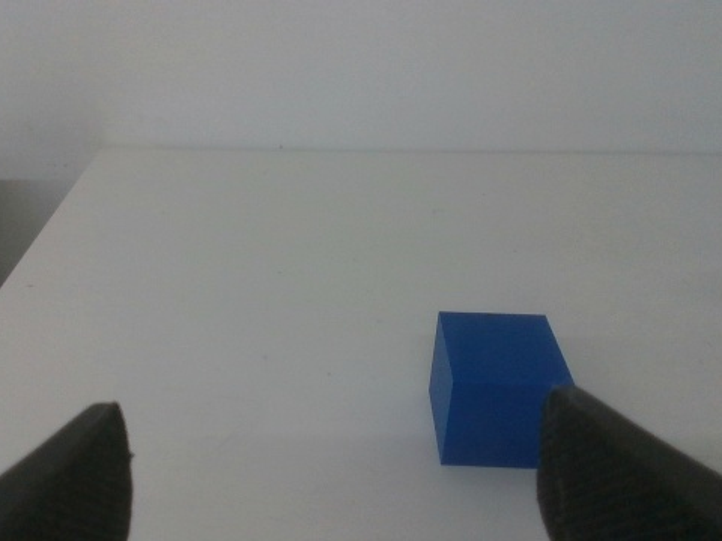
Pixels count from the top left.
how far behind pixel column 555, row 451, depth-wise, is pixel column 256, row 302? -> Approximately 12.0 in
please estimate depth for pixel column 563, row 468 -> Approximately 4.3 in
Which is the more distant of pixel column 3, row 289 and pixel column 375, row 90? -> Pixel column 375, row 90
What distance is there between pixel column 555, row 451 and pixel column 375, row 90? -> Approximately 20.4 in
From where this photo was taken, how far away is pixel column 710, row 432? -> Approximately 13.3 in
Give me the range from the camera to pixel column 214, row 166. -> Approximately 23.5 in
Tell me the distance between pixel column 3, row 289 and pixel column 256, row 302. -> Approximately 6.4 in
